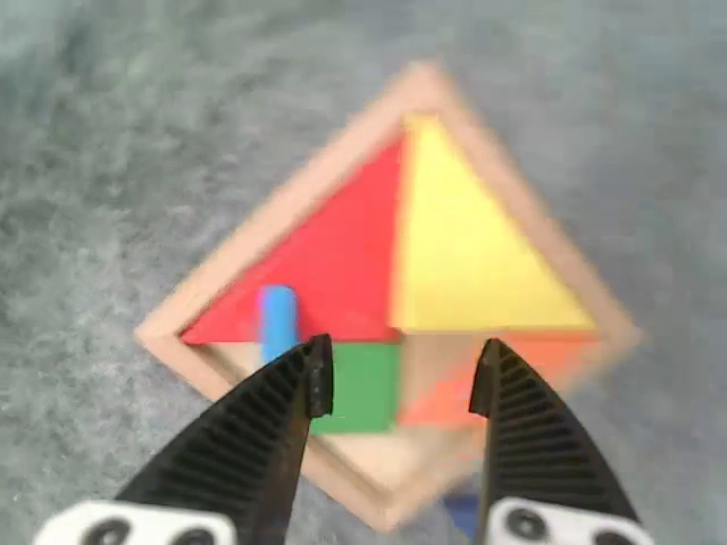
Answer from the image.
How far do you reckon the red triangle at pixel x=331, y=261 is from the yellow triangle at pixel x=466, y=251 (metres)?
0.043 m
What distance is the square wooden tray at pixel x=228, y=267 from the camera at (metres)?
0.161 m
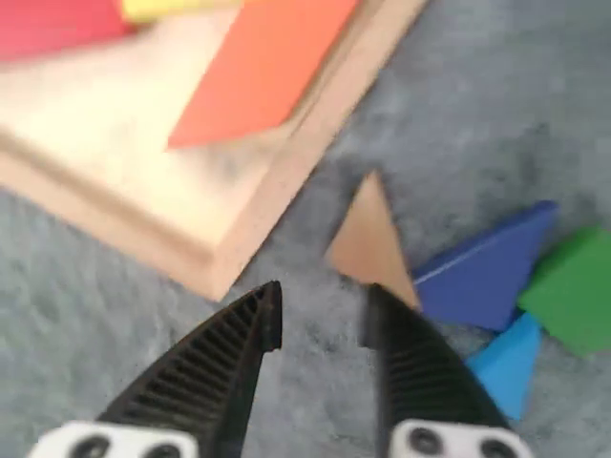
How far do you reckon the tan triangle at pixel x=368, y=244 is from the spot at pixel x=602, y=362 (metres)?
0.111 m
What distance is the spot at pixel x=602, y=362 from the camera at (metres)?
0.169 m
